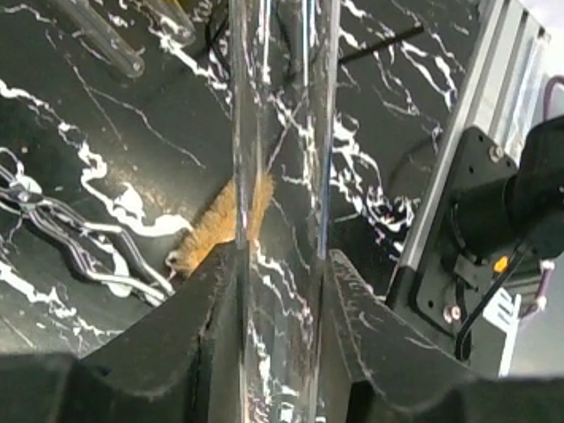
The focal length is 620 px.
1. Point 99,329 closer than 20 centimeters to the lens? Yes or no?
no
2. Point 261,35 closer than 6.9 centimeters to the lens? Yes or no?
no
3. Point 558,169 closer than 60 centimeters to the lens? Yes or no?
yes
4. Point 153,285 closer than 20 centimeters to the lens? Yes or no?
no
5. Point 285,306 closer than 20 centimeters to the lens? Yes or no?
yes
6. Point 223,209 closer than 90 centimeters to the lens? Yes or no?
yes
